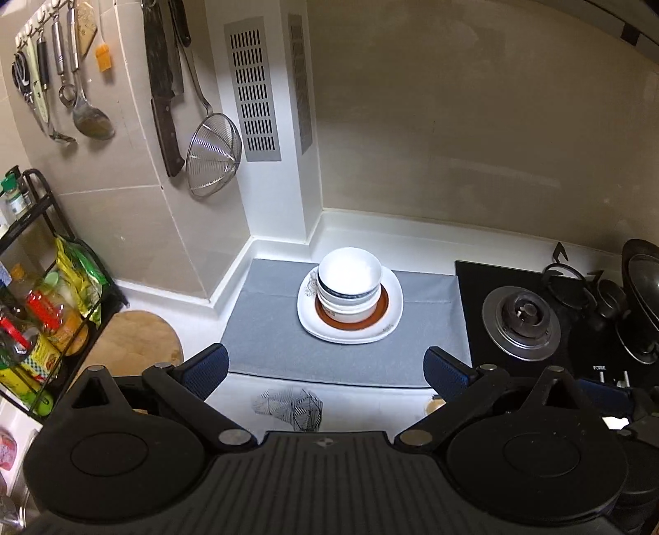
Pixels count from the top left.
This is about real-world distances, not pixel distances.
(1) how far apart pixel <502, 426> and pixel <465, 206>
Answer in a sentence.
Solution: They're about 762 millimetres apart.
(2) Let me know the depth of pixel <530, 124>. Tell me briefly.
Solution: Looks like 515 millimetres.
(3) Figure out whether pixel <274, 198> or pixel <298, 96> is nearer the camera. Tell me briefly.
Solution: Pixel <298, 96>, it seems.
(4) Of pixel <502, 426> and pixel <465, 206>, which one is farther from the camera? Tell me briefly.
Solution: Pixel <465, 206>.
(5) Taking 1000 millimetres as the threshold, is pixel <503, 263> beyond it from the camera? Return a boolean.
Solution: false
